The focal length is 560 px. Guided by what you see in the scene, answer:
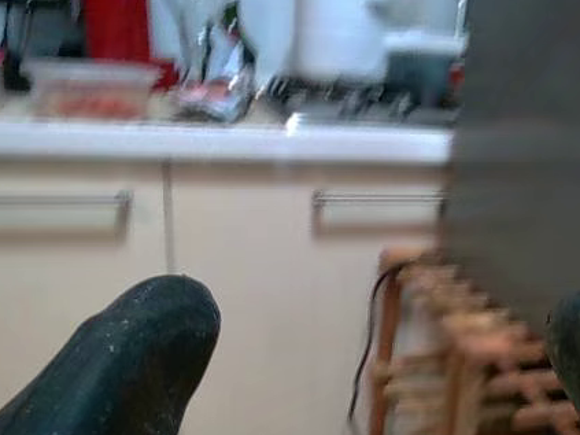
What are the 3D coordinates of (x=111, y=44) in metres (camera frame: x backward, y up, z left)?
(-0.949, 0.277, 0.284)

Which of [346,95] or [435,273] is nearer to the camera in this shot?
[435,273]

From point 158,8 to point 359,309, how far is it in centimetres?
68.1

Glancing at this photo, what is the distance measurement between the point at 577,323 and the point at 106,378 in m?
0.072

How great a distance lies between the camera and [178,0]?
3.521ft

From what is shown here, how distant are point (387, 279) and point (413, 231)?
76mm

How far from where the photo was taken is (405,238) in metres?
0.767

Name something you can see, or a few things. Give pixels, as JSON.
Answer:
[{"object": "cream cabinets", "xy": [33, 324]}]

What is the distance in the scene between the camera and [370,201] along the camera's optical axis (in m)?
0.742

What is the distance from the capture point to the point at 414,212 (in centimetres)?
75.7

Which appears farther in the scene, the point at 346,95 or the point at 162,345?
the point at 346,95

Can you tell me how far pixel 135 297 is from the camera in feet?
0.284

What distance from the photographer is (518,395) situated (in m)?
0.519

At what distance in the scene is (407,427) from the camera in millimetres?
842

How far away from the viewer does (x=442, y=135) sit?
72.1 cm

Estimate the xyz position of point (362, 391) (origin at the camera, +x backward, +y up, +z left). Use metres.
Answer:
(-0.837, -0.268, -0.112)

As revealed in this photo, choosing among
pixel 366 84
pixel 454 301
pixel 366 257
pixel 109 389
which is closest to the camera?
pixel 109 389
